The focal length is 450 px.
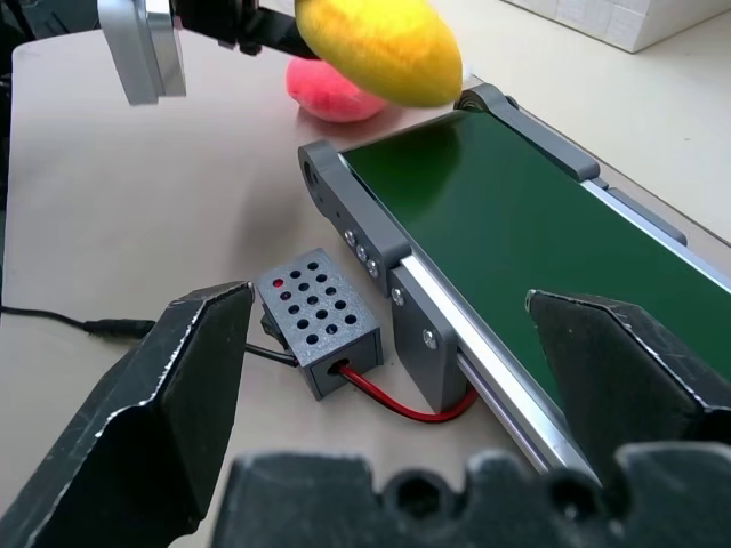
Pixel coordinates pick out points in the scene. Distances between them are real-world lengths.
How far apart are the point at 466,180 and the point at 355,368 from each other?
0.105m

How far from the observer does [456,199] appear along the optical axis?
0.210 metres

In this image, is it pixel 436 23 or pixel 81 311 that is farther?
pixel 81 311

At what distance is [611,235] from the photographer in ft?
0.616

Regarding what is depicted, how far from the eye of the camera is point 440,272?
0.180 metres

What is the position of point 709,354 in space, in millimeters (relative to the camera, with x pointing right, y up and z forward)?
(114, -26, 145)

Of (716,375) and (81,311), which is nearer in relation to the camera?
(716,375)

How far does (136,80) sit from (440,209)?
14.9cm

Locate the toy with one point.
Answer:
(380, 45)

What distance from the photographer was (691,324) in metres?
0.154

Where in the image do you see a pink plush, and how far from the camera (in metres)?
(331,88), 0.329 metres

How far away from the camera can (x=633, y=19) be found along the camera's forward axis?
41.2cm

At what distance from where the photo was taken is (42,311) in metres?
0.271

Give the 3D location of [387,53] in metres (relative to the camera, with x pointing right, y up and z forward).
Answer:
(0.013, 0.104, 0.212)

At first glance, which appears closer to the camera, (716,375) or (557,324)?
(716,375)

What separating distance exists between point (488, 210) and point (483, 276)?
41 millimetres

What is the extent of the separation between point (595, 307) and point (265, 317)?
0.163 metres

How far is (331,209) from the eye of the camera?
0.222m

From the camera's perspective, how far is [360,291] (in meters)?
0.268
